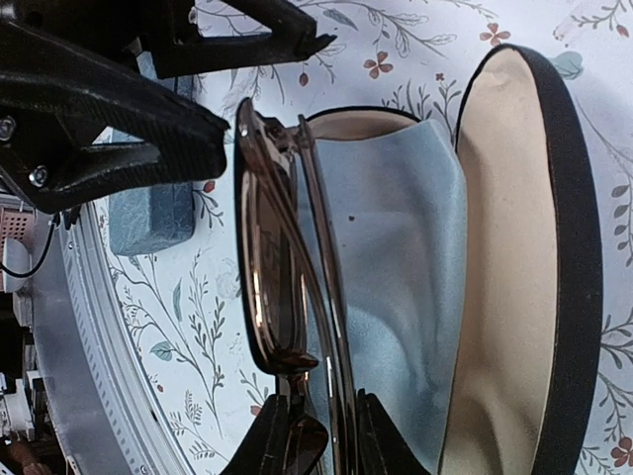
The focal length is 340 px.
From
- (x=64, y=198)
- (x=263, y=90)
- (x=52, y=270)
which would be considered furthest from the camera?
(x=52, y=270)

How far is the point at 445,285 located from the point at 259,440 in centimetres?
6.5

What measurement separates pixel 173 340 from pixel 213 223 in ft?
0.292

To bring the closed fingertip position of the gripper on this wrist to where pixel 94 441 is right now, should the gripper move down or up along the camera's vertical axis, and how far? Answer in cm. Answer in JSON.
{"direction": "down", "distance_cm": 21.4}

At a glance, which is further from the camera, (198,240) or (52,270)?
(52,270)

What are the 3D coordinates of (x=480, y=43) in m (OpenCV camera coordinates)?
(0.067, -0.080, 0.113)

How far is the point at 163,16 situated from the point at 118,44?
0.076 ft

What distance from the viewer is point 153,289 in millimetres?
225

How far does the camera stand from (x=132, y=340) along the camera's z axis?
0.244 metres

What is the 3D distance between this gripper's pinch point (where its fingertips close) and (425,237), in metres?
0.061

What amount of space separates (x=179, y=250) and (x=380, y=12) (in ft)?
0.604

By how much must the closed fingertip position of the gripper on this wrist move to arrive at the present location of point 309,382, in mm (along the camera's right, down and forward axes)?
(-4, -13, -8)

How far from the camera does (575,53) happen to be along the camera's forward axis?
0.091 meters

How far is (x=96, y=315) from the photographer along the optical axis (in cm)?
29.2

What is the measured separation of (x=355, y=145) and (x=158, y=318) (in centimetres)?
18.8

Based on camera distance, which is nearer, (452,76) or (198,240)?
(452,76)

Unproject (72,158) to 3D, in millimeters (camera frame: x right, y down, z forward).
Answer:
(-76, -24, 84)

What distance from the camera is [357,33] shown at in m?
0.146

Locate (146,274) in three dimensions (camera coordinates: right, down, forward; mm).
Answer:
(-130, 30, 233)

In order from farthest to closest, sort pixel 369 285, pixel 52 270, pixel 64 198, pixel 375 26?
1. pixel 52 270
2. pixel 375 26
3. pixel 369 285
4. pixel 64 198

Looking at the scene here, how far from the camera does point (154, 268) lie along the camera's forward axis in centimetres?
22.6

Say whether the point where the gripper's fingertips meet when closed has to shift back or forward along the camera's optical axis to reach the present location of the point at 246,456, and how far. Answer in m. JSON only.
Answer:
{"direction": "back", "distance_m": 0.032}

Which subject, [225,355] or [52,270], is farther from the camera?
[52,270]

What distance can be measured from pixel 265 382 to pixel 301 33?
6.17 inches

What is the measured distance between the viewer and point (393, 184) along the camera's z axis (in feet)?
0.360

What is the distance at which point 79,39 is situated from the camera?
0.273ft

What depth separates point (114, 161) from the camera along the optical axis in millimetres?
76
